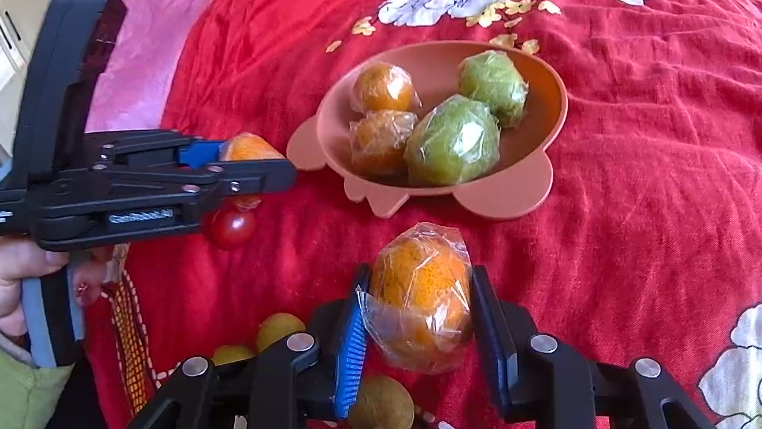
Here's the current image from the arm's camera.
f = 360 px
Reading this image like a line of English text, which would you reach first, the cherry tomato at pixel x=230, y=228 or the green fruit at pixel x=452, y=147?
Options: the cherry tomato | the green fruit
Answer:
the cherry tomato
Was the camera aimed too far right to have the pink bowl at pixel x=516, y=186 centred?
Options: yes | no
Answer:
no
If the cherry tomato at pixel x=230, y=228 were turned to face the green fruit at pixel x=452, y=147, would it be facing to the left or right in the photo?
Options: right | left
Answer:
right
